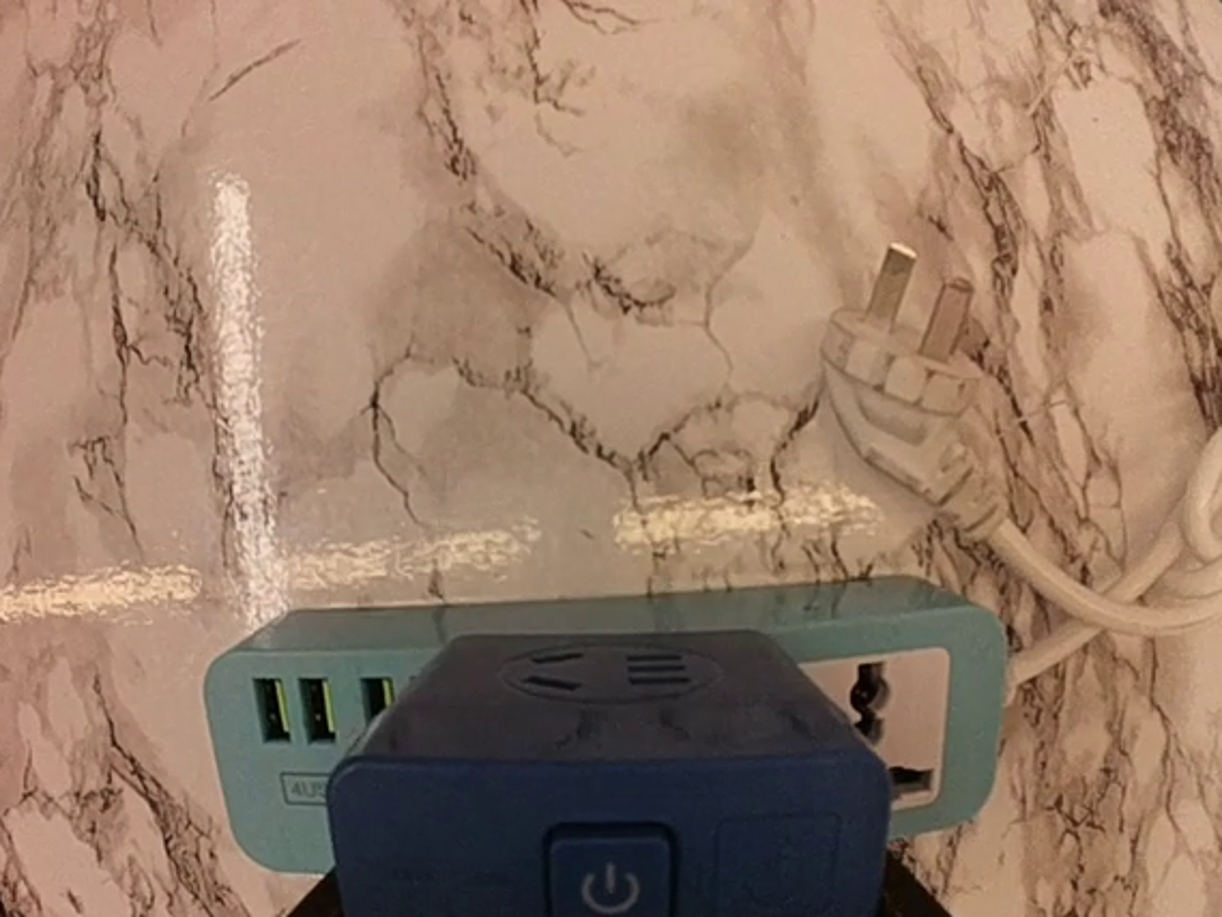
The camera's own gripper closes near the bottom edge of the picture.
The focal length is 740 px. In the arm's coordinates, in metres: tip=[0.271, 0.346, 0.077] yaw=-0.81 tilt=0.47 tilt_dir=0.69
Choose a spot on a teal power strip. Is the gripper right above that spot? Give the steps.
Teal power strip: pixel (293, 696)
Where the gripper would land: (596, 885)
Gap right in the picture ≈ -0.055 m
Gap up in the picture ≈ 0.018 m
Picture right, in the arm's axes = (cos(yaw), sin(yaw)) = (cos(-0.81), sin(-0.81)) = (0.689, -0.724)
Picture up, in the arm's axes = (-sin(yaw), cos(yaw)) = (0.724, 0.689)
Move = gap right × picture right + gap up × picture up = -0.055 × (0.689, -0.724) + 0.018 × (0.724, 0.689) = (-0.025, 0.052) m
New position = tip + move = (0.271, 0.346) + (-0.025, 0.052) = (0.246, 0.398) m
Length of the move = √((-0.025)² + 0.052²) = 0.058 m
Lined up (within 0.02 m)? 0.058 ≥ 0.02, so no
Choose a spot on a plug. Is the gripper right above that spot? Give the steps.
Plug: pixel (898, 387)
Where the gripper would land: (596, 885)
Gap right in the picture ≈ 0.061 m
Gap up in the picture ≈ 0.074 m
Picture right, in the arm's axes = (cos(yaw), sin(yaw)) = (cos(-0.81), sin(-0.81)) = (0.689, -0.724)
Picture up, in the arm's axes = (-sin(yaw), cos(yaw)) = (0.724, 0.689)
Move = gap right × picture right + gap up × picture up = 0.061 × (0.689, -0.724) + 0.074 × (0.724, 0.689) = (0.096, 0.007) m
New position = tip + move = (0.271, 0.346) + (0.096, 0.007) = (0.367, 0.353) m
Length of the move = √(0.096² + 0.007²) = 0.096 m
Lined up (within 0.02 m)? 0.096 ≥ 0.02, so no
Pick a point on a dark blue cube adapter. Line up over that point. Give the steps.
Dark blue cube adapter: pixel (621, 832)
Where the gripper would land: (596, 885)
Gap right in the picture ≈ 0.002 m
Gap up in the picture ≈ 0.019 m
Picture right, in the arm's axes = (cos(yaw), sin(yaw)) = (cos(-0.81), sin(-0.81)) = (0.689, -0.724)
Picture up, in the arm's axes = (-sin(yaw), cos(yaw)) = (0.724, 0.689)
Move = gap right × picture right + gap up × picture up = 0.002 × (0.689, -0.724) + 0.019 × (0.724, 0.689) = (0.015, 0.012) m
New position = tip + move = (0.271, 0.346) + (0.015, 0.012) = (0.286, 0.358) m
Length of the move = √(0.015² + 0.012²) = 0.019 m
Lined up already (within 0.02 m)? 0.019 < 0.02, so yes
